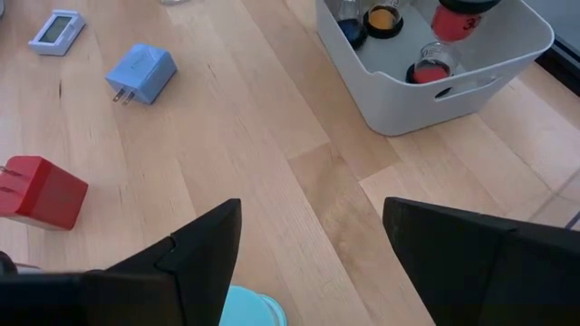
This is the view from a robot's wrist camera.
How wide is the pale blue plug-shaped cube from the gripper's point of view? A rough figure will do.
approx. 6 centimetres
What distance separates the pale blue plug-shaped cube from the camera? A rough figure will do.
approx. 30 centimetres
Range to the grey moulded bin? A rough figure will do.
approx. 23 centimetres
